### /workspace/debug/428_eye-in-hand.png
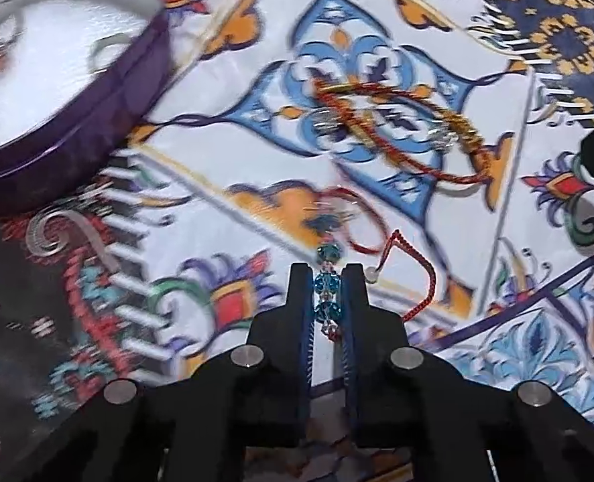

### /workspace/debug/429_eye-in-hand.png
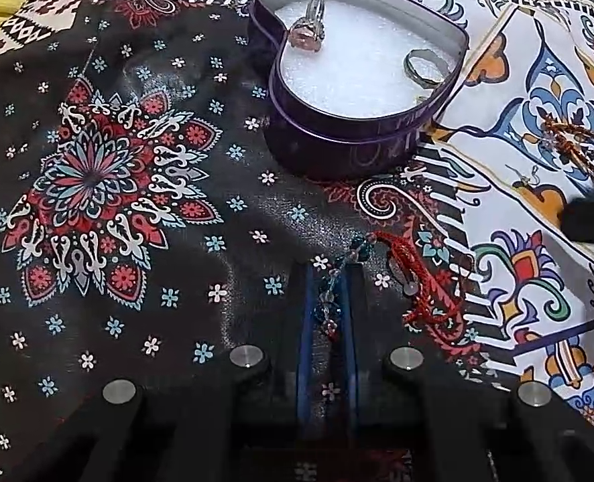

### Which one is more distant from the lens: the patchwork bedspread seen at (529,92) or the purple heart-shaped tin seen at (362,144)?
patchwork bedspread

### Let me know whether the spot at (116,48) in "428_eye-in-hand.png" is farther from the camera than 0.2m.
Nope.

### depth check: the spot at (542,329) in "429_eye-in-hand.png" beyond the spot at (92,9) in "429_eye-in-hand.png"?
Nope.

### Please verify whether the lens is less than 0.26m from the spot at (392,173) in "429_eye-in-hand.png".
Yep.

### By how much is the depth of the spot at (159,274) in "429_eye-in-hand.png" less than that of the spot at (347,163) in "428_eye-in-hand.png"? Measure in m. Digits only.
0.022

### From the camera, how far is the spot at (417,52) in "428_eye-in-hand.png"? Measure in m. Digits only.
0.172

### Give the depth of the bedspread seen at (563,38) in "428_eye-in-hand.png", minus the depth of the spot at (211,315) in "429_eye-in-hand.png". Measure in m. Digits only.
0.046

